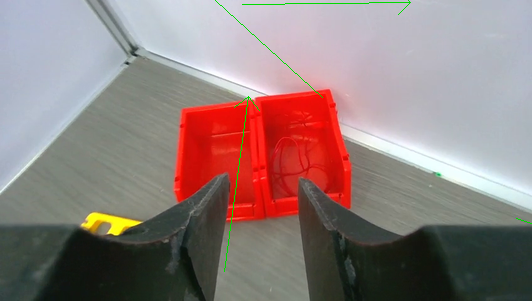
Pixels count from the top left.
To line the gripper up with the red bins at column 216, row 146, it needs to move 88 millimetres to the left.
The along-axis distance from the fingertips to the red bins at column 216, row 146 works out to 230 millimetres.
